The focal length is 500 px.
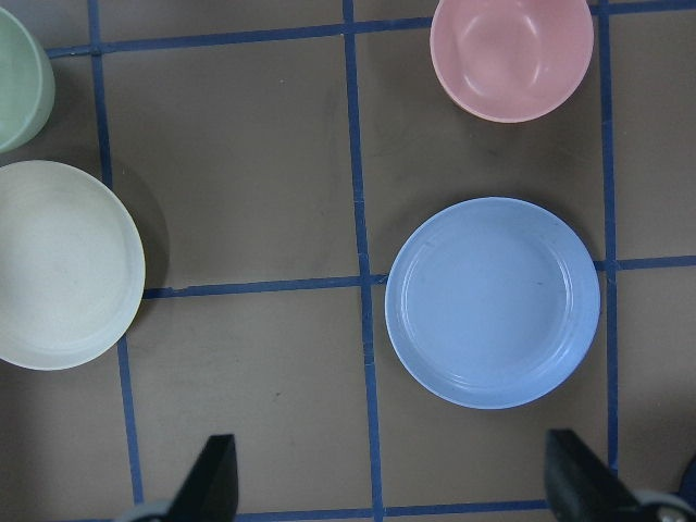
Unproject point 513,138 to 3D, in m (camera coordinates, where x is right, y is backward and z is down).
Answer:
(0.153, -0.484, -0.115)

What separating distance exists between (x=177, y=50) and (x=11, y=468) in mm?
462

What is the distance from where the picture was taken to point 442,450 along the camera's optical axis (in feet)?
1.672

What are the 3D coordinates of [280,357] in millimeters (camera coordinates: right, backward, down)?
(-75, -505, 100)

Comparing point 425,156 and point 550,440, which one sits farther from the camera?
point 425,156

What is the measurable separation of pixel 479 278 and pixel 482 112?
157mm

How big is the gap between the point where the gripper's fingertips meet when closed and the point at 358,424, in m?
0.366

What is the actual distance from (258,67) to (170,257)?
0.204 metres

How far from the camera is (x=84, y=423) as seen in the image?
51.6 cm

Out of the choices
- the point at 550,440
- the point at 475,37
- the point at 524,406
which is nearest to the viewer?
the point at 550,440

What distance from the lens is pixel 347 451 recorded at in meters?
0.512

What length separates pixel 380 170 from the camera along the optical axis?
0.489 metres

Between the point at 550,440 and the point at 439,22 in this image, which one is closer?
the point at 550,440

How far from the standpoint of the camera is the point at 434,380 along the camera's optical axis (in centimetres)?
49.3

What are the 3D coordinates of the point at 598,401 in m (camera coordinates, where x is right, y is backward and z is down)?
(0.244, -0.503, 0.145)

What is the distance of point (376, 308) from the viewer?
19.68 inches

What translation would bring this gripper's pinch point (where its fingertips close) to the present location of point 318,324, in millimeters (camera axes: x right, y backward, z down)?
(-47, -342, 7)

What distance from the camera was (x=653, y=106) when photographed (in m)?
0.478

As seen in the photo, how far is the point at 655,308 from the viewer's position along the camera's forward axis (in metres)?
0.494

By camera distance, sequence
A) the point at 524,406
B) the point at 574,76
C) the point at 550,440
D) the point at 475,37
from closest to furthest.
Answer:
the point at 550,440
the point at 574,76
the point at 475,37
the point at 524,406

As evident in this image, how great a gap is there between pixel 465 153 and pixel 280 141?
0.181 meters

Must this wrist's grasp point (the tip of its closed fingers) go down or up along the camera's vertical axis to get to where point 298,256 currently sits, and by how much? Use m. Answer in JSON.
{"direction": "up", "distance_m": 0.061}

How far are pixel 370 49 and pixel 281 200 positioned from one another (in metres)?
0.168

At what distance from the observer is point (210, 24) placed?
48.1 centimetres

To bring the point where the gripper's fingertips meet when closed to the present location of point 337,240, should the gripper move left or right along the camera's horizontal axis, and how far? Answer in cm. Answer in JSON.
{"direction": "left", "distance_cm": 2.8}

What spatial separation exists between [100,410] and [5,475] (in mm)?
128

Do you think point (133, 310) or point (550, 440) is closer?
point (550, 440)
